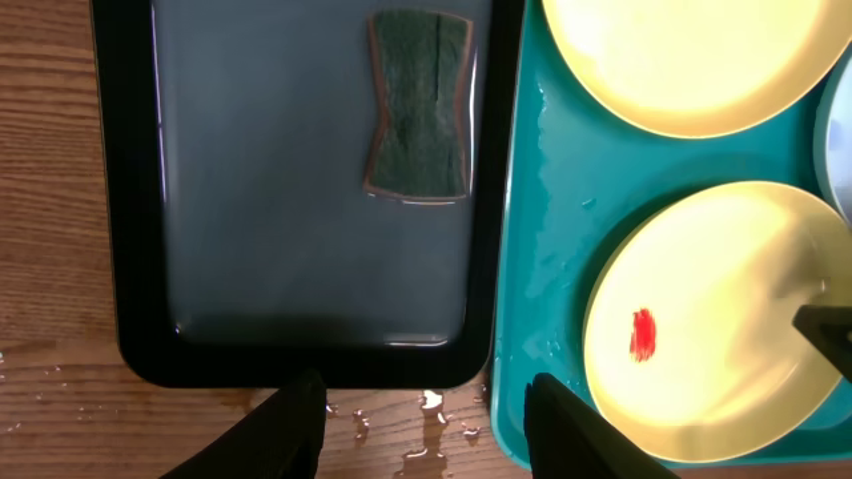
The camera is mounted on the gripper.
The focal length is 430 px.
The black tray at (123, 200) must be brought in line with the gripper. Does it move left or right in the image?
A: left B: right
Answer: B
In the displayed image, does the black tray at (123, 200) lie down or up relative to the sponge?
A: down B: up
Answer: A
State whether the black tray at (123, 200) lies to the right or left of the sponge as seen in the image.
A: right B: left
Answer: B
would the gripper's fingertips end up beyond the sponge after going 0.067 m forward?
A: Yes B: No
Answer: B
